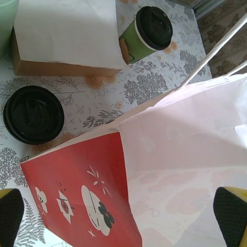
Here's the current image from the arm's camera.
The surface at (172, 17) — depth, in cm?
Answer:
I'd say 64.4 cm.
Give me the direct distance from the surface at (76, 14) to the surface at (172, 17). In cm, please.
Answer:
Estimated: 39.5 cm.
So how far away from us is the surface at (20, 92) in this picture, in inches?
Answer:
Somewhere near 11.4 in.
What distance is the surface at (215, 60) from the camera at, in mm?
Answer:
Roughly 770 mm.
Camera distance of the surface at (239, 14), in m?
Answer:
It's roughly 0.688 m from the lens.
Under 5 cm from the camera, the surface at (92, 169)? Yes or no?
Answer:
No
